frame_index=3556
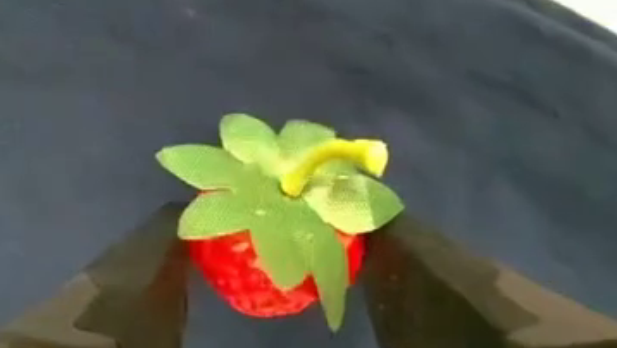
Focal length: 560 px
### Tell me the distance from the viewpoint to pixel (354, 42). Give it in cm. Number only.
10.1

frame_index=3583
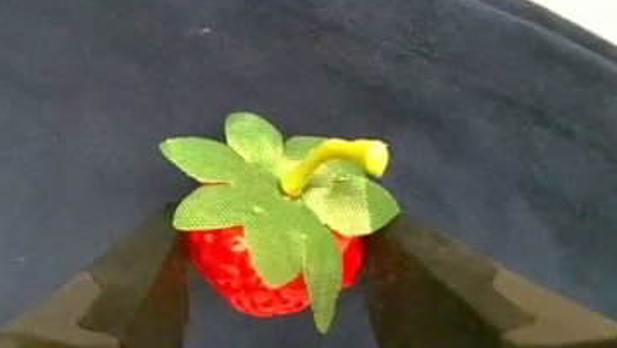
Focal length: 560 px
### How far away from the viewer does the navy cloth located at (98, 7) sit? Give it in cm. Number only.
10.0

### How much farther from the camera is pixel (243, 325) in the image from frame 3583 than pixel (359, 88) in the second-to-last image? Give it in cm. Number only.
2.1

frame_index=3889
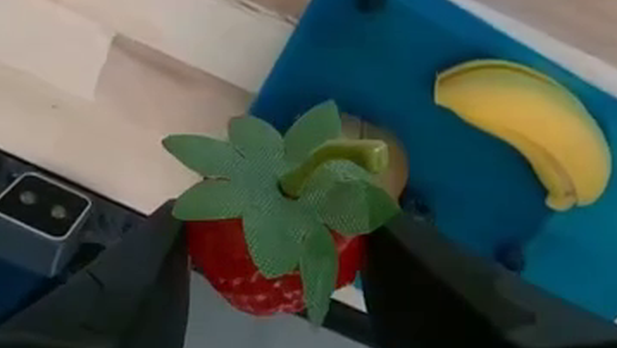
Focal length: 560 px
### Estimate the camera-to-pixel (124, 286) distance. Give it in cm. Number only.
6.9

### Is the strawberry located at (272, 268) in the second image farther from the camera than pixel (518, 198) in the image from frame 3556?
No.

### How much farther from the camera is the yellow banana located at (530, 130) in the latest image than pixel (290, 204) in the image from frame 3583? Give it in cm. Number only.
17.3

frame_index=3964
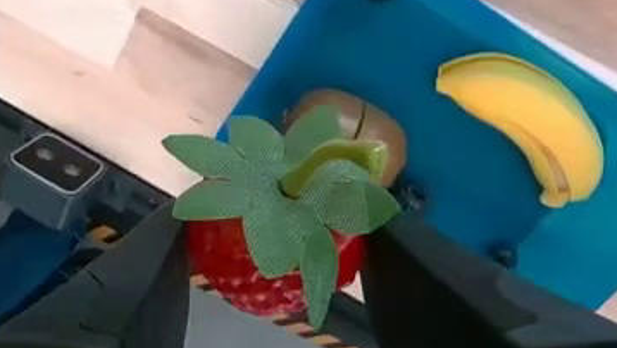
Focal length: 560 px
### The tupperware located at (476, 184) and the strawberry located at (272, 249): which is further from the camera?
tupperware

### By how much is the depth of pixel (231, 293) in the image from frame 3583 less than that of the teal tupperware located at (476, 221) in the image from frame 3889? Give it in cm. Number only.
22.6

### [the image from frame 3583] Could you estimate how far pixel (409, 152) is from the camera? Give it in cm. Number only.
10.8

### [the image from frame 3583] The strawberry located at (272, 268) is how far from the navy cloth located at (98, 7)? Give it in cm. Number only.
5.8

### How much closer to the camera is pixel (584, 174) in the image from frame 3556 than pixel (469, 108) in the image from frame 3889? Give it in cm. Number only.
16.2

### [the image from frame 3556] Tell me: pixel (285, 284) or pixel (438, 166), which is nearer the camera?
pixel (285, 284)

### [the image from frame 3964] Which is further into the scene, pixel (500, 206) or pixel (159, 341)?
pixel (500, 206)

